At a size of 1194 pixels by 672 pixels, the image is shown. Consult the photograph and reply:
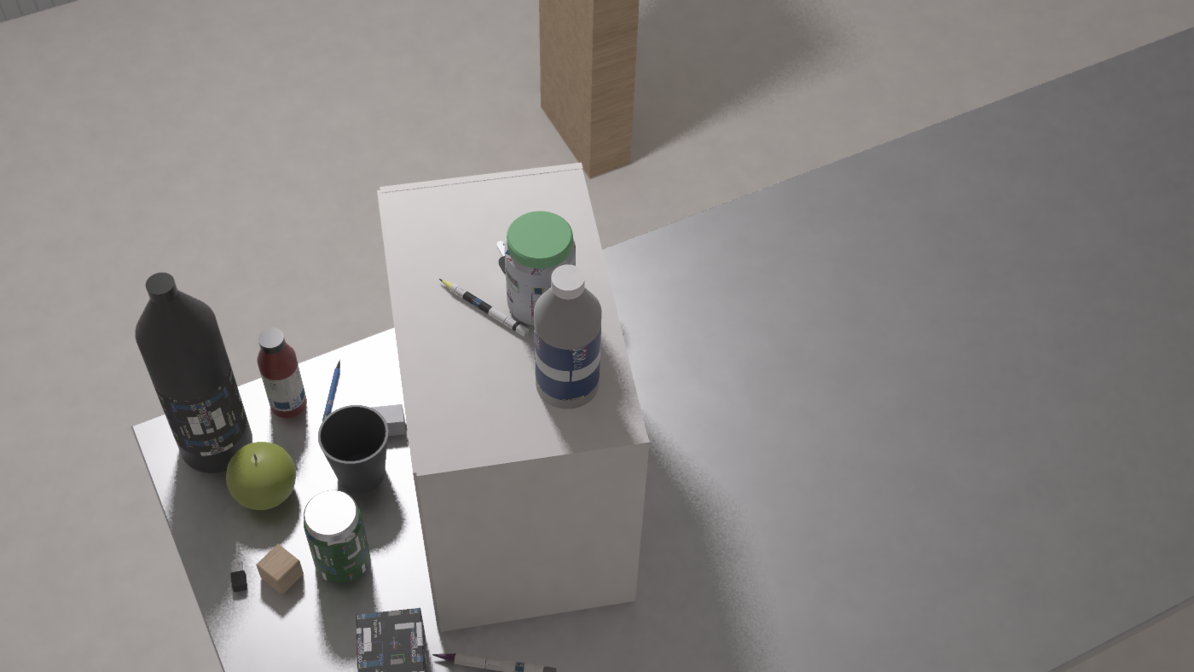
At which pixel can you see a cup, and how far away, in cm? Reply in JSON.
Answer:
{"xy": [355, 443], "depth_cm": 174.8}

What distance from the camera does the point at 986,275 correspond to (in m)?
1.956

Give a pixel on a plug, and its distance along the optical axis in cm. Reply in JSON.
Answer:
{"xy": [238, 576], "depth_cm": 164.9}

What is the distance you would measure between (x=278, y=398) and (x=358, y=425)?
114 millimetres

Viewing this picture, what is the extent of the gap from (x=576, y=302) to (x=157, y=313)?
506 mm

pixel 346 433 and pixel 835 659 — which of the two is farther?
pixel 346 433

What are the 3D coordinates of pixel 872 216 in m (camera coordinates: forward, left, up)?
(2.015, -0.384, 0.167)

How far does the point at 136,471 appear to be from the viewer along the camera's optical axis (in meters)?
2.770

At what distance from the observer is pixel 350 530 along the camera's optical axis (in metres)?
1.584

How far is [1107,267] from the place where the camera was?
1968 millimetres

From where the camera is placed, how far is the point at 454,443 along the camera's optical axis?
1381 mm

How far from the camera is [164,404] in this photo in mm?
1647

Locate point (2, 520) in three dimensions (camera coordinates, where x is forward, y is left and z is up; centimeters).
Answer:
(270.1, 111.0, -34.5)

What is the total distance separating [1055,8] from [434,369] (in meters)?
2.699

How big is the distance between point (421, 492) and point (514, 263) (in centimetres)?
23.8

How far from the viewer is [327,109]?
336.4 centimetres

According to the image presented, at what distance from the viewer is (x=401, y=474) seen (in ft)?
5.741

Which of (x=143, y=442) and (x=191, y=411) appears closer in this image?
(x=191, y=411)
